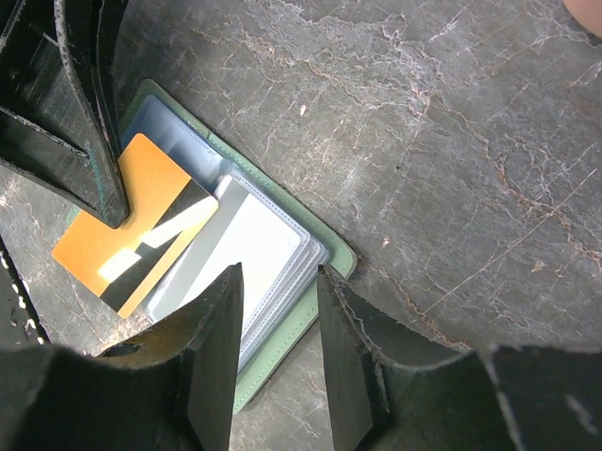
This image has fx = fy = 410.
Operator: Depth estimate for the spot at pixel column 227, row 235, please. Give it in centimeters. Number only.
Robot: 19.1
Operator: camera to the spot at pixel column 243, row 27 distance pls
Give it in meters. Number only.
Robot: 0.205
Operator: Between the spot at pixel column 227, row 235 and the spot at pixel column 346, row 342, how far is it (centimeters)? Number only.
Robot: 11.9
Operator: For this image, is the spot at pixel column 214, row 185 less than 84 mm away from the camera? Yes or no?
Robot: no
